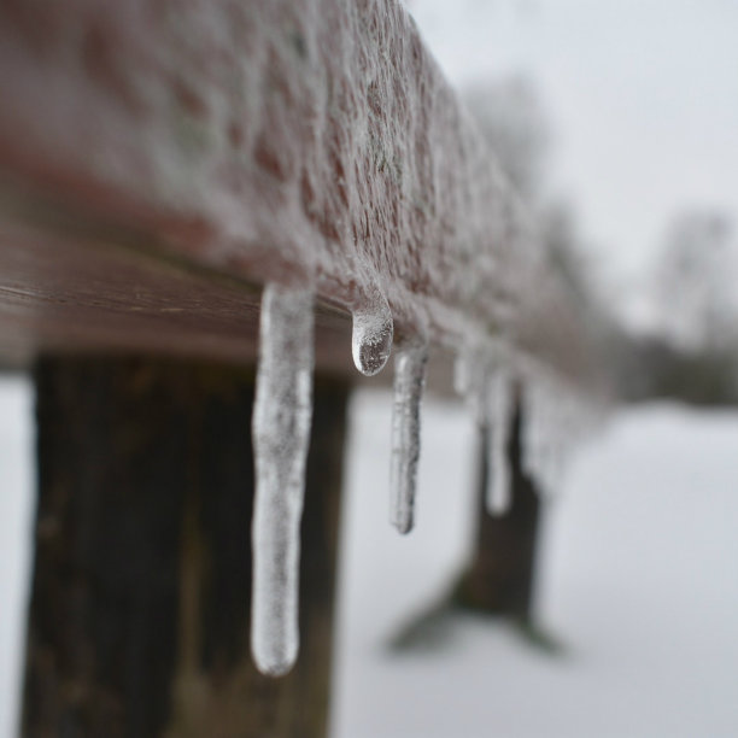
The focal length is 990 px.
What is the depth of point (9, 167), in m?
0.419
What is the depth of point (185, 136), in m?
0.444
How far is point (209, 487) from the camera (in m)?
0.915
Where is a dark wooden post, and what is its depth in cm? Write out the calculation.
Location: (503, 542)
Edge pixels: (498, 614), (517, 404)
Size in the image = √((517 − 498)² + (614 − 404)²) = 211 px
Actual size ≈ 42.0 cm
Depth = focal length × actual size ÷ size in the image = 990 × 42.0 ÷ 211 = 197.1 cm
